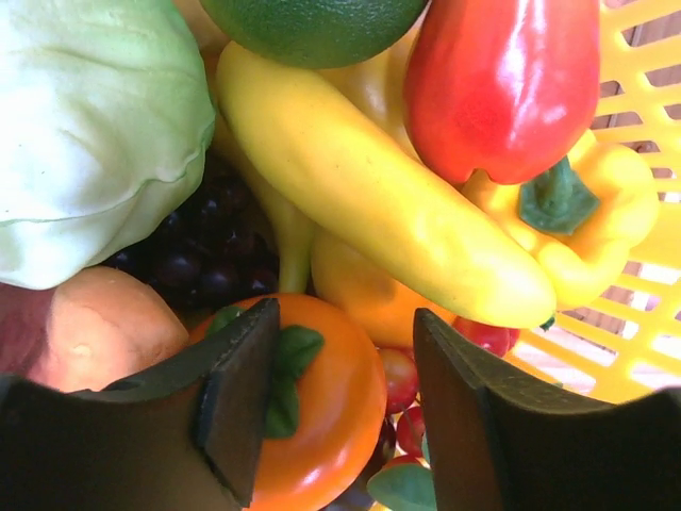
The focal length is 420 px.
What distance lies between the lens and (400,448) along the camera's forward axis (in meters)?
0.205

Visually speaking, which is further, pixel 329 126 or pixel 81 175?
pixel 329 126

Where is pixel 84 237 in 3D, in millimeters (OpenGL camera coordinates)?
(-61, 5, -96)

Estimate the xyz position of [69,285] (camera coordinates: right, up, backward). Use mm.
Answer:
(-74, -7, -110)

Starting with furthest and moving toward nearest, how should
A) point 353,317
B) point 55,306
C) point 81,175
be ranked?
point 353,317, point 55,306, point 81,175

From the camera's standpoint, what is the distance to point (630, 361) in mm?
164

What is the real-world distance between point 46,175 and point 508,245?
12.0 cm

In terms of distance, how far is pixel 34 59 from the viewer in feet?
0.257

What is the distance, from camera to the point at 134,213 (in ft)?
0.359

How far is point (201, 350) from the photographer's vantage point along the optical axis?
9.5 cm

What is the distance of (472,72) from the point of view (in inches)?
4.34

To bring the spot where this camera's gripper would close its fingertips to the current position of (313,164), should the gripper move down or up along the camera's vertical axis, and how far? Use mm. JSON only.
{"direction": "up", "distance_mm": 46}

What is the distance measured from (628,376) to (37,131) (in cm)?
20.3

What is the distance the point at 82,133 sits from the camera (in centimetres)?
8.6

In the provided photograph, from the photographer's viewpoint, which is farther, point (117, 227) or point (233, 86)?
point (233, 86)

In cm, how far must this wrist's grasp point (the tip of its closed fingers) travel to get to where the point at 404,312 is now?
3.4

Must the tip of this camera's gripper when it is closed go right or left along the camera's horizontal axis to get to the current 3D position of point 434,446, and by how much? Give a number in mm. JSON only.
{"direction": "right", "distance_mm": 23}

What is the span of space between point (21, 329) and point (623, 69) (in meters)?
0.202

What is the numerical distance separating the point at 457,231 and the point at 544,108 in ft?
0.134

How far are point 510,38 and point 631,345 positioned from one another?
133 millimetres

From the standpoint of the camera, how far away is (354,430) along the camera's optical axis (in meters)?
0.132

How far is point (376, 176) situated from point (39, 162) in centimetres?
7.8

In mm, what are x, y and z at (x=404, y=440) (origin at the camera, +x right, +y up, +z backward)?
(28, -86, -198)

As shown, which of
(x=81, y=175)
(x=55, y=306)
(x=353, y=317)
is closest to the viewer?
(x=81, y=175)

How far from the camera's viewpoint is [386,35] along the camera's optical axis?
4.26 inches

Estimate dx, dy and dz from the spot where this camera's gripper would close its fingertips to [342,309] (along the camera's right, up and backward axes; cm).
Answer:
(-0.1, -0.2, -1.9)

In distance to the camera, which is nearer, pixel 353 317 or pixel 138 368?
pixel 138 368
